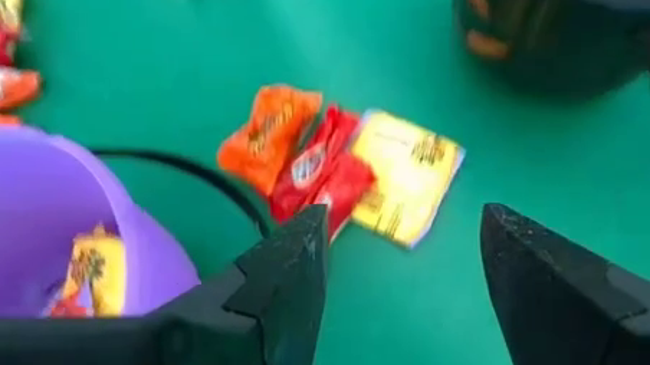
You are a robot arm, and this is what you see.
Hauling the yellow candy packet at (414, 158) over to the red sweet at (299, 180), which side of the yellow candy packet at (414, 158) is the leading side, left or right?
left
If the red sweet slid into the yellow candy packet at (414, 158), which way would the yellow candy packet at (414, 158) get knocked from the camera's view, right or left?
right
